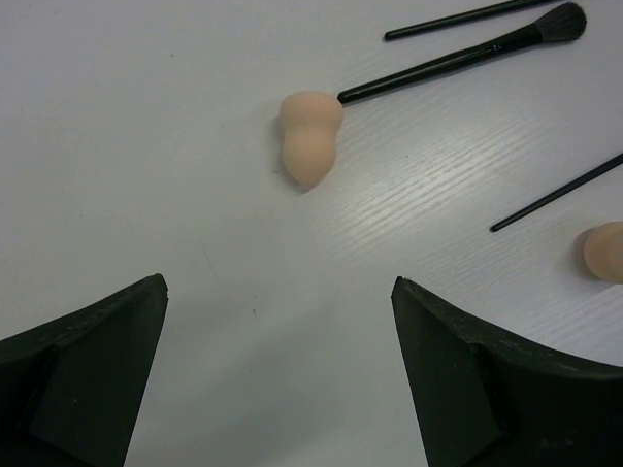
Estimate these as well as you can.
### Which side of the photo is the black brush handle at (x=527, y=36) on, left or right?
right

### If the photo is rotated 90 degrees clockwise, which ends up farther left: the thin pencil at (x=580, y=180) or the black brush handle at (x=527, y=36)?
the thin pencil

